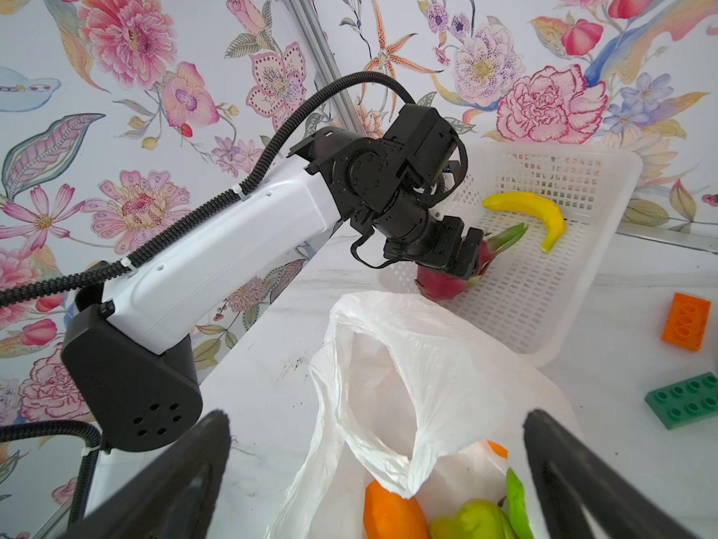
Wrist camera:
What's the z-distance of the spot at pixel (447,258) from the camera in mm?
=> 363
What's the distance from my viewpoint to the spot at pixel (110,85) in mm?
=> 468
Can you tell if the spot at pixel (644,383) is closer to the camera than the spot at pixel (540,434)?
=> no
